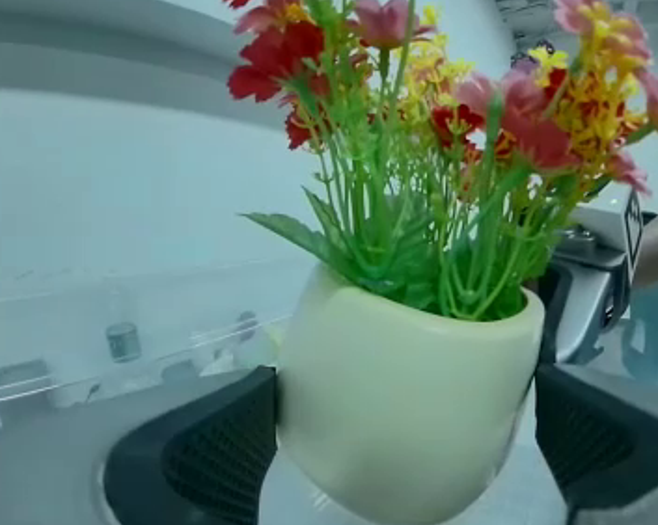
Say the depth of the cream pot at (405,404). [inches] Number only.
2.5
Point (163,198) — depth in inches? Number only.
24.7
What is the distance between the camera and point (217,60) in inches? Number only.
24.9
Estimate how far the cream pot at (405,404) lies from point (565,40) in the physical scene. [inches] Number only.
139.3
How far off is point (466,51) from whoever took this picture in inches? Number only.
48.0
Assess if point (172,287) is at a larger distance from the camera than point (401,481).
yes
Tell me if point (565,40) is farther away than point (157,224).
yes
